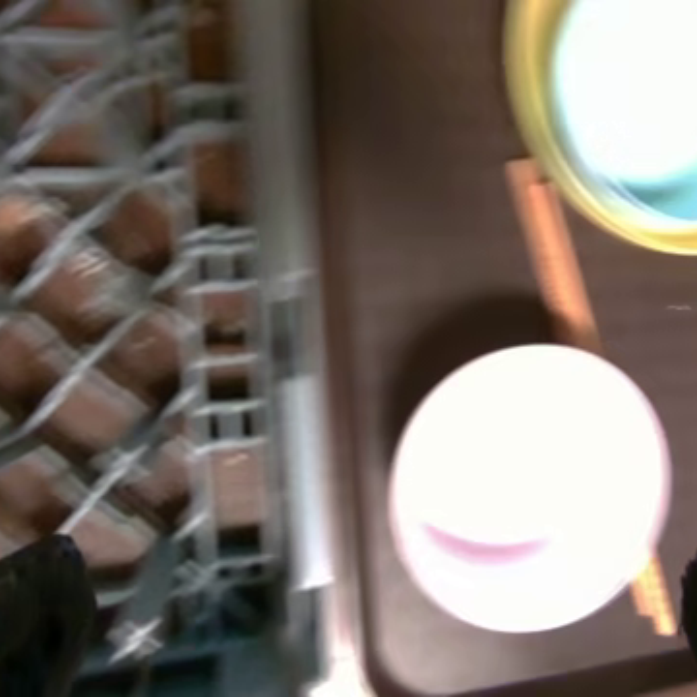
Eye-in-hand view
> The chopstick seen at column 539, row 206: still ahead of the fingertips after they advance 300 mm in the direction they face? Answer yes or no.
no
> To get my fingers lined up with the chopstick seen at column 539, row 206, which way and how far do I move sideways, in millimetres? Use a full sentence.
Lining my fingers up with the chopstick seen at column 539, row 206 takes a sideways move of 74 mm to the right.
